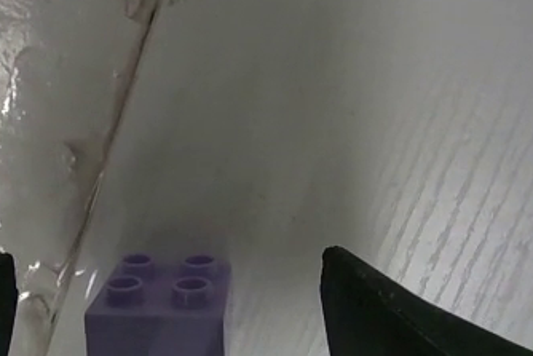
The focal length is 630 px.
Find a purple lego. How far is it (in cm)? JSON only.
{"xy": [157, 316], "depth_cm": 14.0}
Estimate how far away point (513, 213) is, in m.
0.15
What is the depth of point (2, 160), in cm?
16.5
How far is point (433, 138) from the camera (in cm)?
15.2
